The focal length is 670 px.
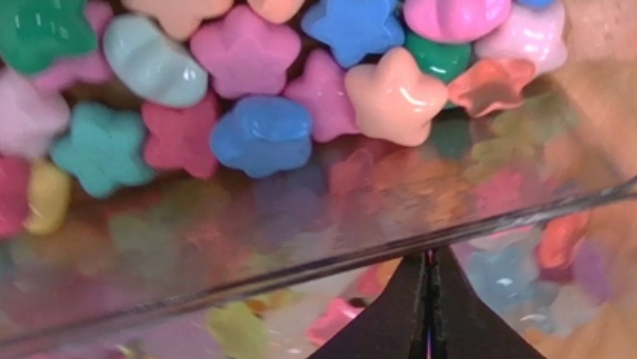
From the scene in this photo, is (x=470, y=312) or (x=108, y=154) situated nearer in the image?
(x=470, y=312)

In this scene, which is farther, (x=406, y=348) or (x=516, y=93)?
(x=516, y=93)

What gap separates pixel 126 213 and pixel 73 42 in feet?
0.155

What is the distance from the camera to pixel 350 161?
0.569ft

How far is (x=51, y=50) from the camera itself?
15.6 cm

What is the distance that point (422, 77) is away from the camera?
0.521ft

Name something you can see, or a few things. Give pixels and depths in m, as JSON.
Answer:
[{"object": "candies", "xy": [246, 33], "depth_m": 0.158}]

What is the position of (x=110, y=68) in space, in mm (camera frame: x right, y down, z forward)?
(-47, -26, 165)

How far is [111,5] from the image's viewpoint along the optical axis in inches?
6.43

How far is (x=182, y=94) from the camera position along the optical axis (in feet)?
0.537

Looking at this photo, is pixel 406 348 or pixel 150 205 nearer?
pixel 406 348

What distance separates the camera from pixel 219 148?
169mm

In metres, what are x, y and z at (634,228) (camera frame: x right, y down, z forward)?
(0.101, 0.016, 0.198)

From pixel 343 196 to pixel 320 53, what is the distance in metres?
0.036

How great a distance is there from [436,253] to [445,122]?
0.161 ft

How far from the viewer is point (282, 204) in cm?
17.3

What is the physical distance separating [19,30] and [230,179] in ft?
0.191

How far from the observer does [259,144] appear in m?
0.168
